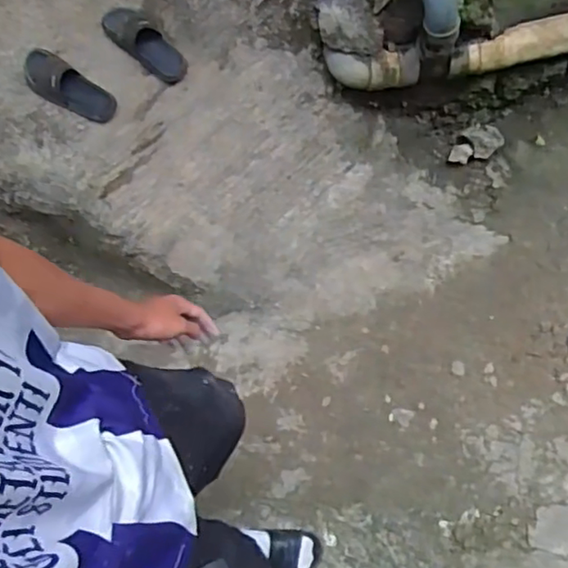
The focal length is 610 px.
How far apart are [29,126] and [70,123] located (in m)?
0.104

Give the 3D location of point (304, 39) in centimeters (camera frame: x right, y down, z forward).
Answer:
(5.5, -67.5, 168.3)

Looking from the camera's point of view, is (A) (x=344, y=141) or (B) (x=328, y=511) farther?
(A) (x=344, y=141)

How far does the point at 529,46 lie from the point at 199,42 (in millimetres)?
924

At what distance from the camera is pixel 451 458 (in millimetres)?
1555

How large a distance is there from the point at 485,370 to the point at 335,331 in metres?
0.412

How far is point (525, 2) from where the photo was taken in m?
1.732

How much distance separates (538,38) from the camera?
1.712m

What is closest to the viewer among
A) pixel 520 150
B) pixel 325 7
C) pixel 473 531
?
pixel 473 531

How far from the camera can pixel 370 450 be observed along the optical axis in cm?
156.4

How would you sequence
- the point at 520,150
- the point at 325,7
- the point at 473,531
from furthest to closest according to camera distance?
the point at 520,150
the point at 325,7
the point at 473,531

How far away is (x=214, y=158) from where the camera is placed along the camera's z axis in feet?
5.505

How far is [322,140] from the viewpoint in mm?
1736

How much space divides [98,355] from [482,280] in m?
1.306

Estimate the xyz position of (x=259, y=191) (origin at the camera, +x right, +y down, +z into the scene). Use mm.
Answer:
(-68, -258, 1709)

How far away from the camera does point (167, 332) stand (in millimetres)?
794

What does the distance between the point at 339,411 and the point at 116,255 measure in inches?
28.57

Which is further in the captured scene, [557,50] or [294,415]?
[557,50]

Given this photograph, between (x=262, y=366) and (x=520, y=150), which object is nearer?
(x=262, y=366)

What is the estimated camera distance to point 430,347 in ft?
5.479

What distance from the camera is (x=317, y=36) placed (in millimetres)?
1664

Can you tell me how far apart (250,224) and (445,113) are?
2.299 feet

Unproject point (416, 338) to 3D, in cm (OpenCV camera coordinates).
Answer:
(36.6, 15.0, 167.9)
